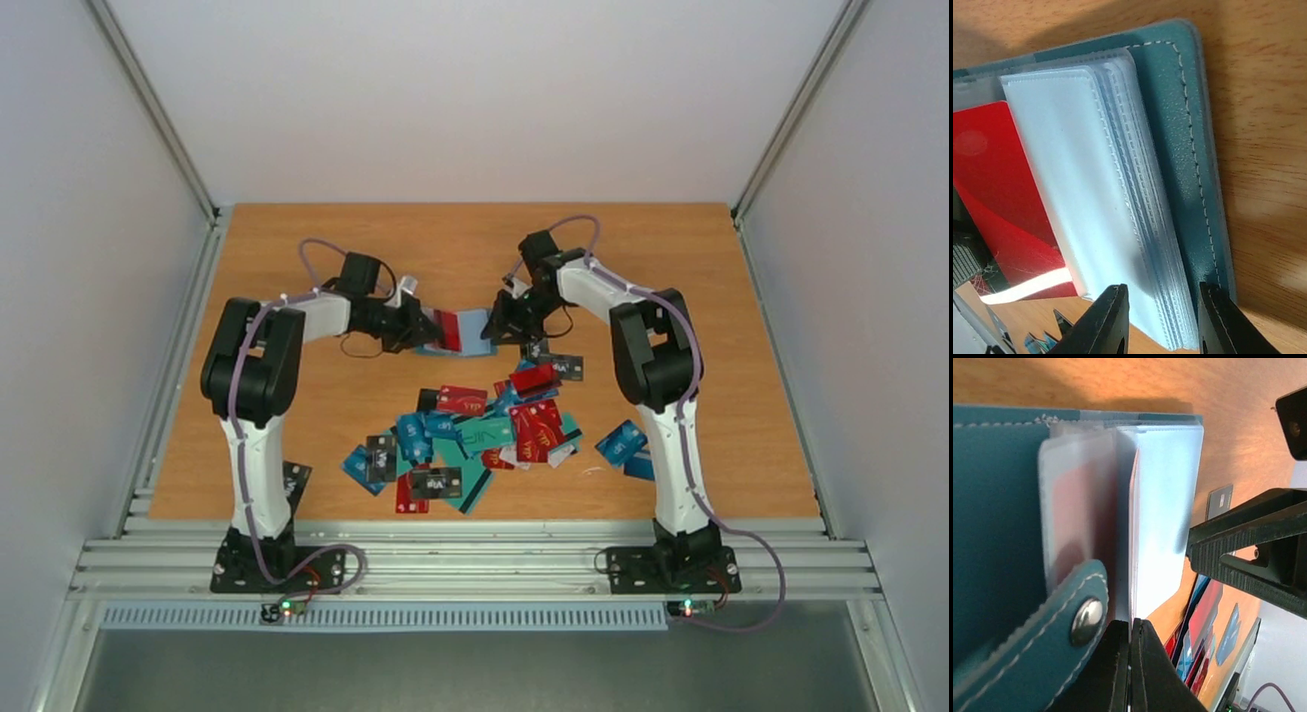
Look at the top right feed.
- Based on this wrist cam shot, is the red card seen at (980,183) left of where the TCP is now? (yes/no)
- yes
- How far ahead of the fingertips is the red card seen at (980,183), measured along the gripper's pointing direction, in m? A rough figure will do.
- I'd say 0.04 meters.
